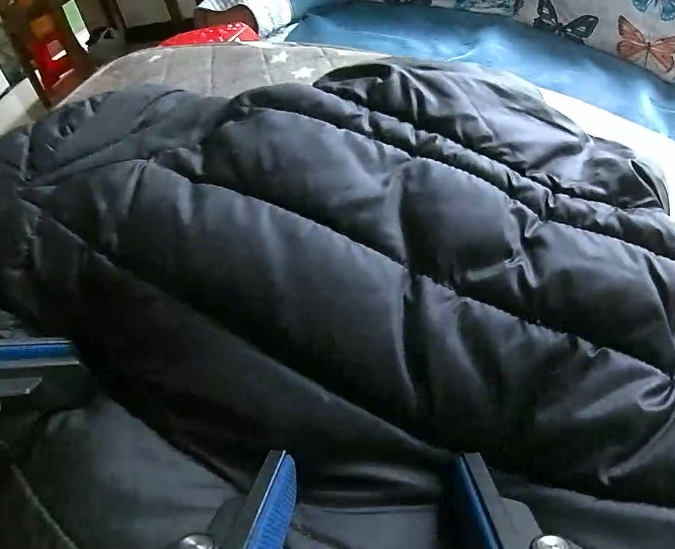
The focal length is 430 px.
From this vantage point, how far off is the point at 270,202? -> 13.1 centimeters
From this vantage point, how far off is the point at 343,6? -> 109.1 centimeters
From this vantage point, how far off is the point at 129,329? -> 12.7 centimeters
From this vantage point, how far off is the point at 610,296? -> 9.8 centimeters
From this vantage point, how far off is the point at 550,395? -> 9.4 centimeters
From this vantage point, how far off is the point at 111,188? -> 14.1 centimeters
